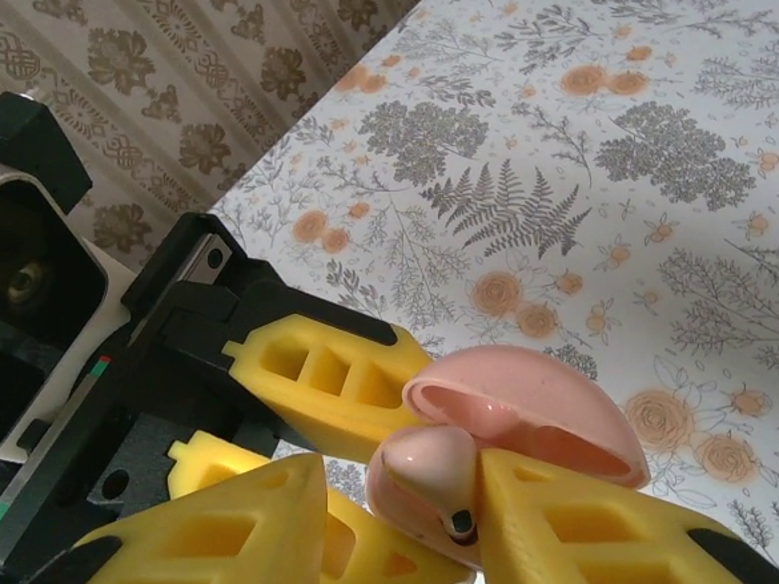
(1) What left-right shift would put the TCP in line with the earbud at pixel 433,471 (m)?
Solution: right: 0.005 metres
(2) Tell me whether the earbud at pixel 433,471 is above or below the gripper axis in the wrist view, and how far. Give it in m.
Solution: up: 0.009 metres
